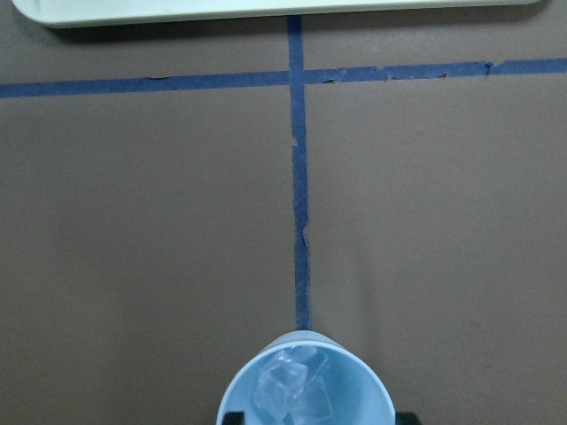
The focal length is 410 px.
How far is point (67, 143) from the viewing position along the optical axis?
10.88 inches

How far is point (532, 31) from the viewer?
10.69 inches

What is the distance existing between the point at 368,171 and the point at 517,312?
0.128m

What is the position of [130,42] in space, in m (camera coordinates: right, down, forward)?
(-0.106, -0.116, 0.282)

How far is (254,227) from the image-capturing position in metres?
0.266

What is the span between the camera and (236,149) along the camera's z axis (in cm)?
27.1

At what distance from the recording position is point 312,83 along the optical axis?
0.274 m

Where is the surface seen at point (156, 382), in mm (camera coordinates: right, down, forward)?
(-81, 108, 258)

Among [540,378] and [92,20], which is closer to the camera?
[540,378]

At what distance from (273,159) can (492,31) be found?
0.170 metres

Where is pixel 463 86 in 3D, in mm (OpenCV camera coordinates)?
(118, -82, 270)

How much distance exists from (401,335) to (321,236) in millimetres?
79

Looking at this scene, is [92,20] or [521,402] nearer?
[521,402]

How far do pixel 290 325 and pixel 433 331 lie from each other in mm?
89

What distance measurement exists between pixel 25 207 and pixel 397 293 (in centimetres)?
25.1

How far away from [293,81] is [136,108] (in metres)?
0.107

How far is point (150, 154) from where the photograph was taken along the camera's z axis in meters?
0.273

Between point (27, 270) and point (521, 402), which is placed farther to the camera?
point (27, 270)

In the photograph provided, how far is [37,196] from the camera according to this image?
0.898 ft

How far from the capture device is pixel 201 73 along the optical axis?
0.277 m

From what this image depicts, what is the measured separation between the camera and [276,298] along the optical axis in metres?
0.261
